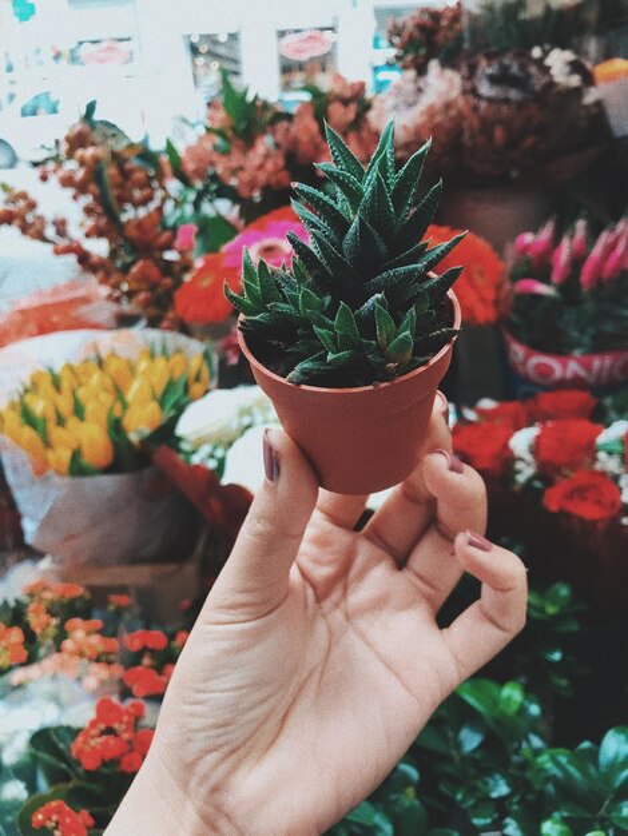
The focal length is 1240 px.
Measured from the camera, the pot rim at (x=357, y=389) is 12.8 inches away.
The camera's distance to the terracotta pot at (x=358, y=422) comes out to 13.2 inches.
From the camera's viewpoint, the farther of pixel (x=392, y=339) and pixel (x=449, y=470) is pixel (x=449, y=470).
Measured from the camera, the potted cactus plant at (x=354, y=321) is 12.4 inches away.
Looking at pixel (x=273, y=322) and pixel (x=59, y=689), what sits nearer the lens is pixel (x=273, y=322).
